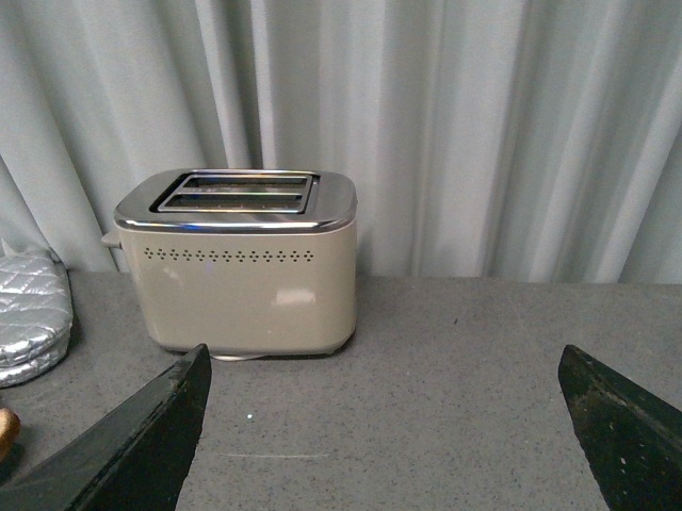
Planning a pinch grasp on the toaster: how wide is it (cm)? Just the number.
23.5

